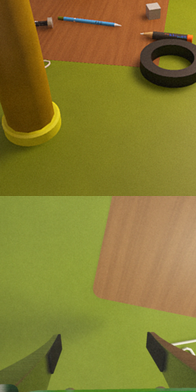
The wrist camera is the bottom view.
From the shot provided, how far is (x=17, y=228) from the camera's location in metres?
0.120

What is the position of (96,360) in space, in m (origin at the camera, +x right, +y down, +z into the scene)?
(-0.002, 0.092, 0.174)

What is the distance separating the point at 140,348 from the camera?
16.7cm

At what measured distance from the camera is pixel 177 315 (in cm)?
15.1

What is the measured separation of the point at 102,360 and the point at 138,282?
0.381ft

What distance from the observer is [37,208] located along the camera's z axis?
0.114m

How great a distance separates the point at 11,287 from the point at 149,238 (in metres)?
0.154

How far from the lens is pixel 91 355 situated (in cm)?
17.1

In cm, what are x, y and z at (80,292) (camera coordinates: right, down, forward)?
(-2.0, -0.2, 14.1)

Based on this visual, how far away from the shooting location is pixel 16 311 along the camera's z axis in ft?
0.487

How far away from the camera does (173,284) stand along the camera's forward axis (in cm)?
13.8

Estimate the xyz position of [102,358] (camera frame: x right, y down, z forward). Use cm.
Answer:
(0.6, 8.7, 17.2)

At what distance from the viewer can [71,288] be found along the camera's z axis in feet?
0.459

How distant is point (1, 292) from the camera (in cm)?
14.1
